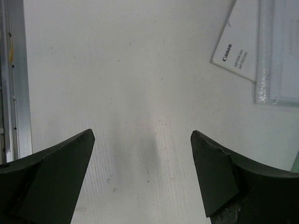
From the viewpoint of this photo, the table located at (117,70) is 11.0 in away.
From the viewpoint of this photo, the spot at pixel (114,127) is 10.5 in away.
From the viewpoint of this photo, the spot at pixel (132,120) is 10.6 in away.
